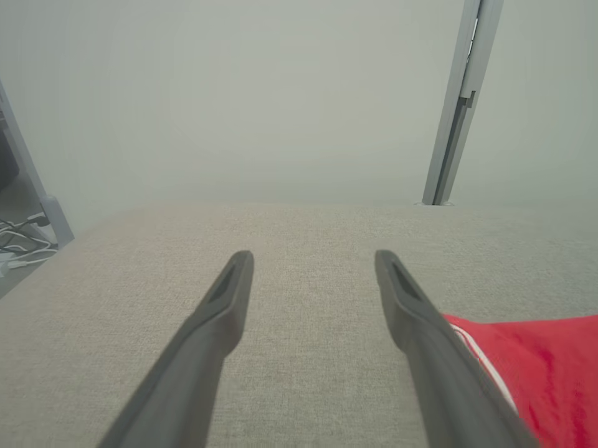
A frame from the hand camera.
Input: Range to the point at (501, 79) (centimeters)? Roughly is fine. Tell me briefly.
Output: The camera is separated from the point at (501, 79) by 60 centimetres.
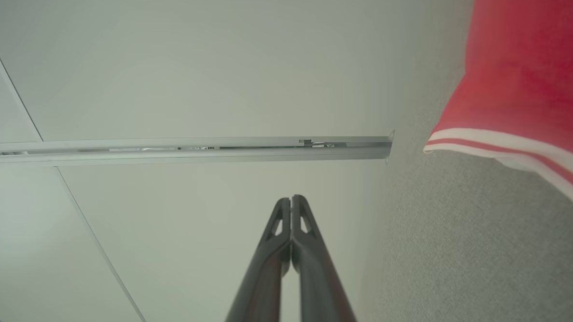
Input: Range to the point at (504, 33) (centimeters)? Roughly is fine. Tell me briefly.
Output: The camera is separated from the point at (504, 33) by 11 centimetres.
